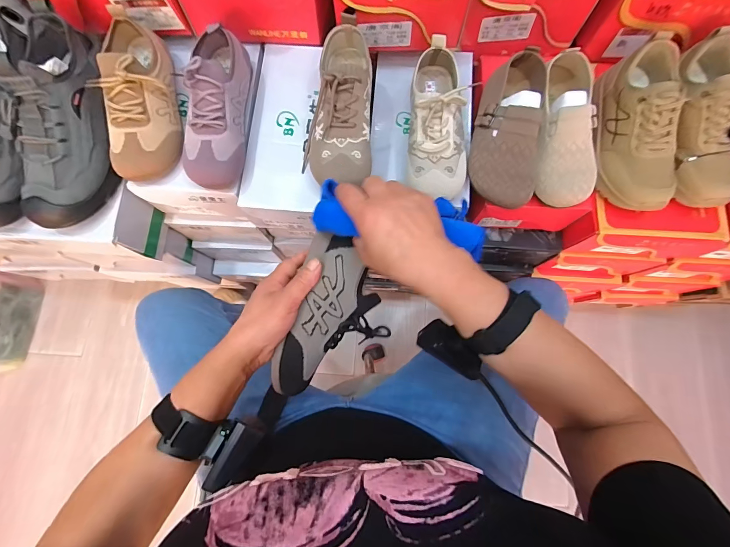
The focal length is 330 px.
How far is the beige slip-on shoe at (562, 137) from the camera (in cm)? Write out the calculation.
Edges: (577, 48), (561, 207)
True size parallel to the image plane ≈ 22.8 cm
Size in the image = √((577 − 561)² + (207 − 48)²) = 160 px
Distance = focal length × true size ÷ size in the image = 330 × 22.8 ÷ 160 = 47.0 cm
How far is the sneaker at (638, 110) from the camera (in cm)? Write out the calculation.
Edges: (656, 33), (661, 209)
True size parallel to the image plane ≈ 24.9 cm
Size in the image = √((661 − 656)² + (209 − 33)²) = 176 px
Distance = focal length × true size ÷ size in the image = 330 × 24.9 ÷ 176 = 46.7 cm
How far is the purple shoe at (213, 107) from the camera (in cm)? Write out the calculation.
Edges: (219, 24), (215, 189)
True size parallel to the image plane ≈ 22.5 cm
Size in the image = √((219 − 215)² + (189 − 24)²) = 165 px
Distance = focal length × true size ÷ size in the image = 330 × 22.5 ÷ 165 = 45.0 cm
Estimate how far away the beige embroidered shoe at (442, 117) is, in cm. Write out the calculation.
Edges: (443, 35), (435, 199)
True size parallel to the image plane ≈ 23.2 cm
Size in the image = √((443 − 435)² + (199 − 35)²) = 164 px
Distance = focal length × true size ÷ size in the image = 330 × 23.2 ÷ 164 = 46.7 cm
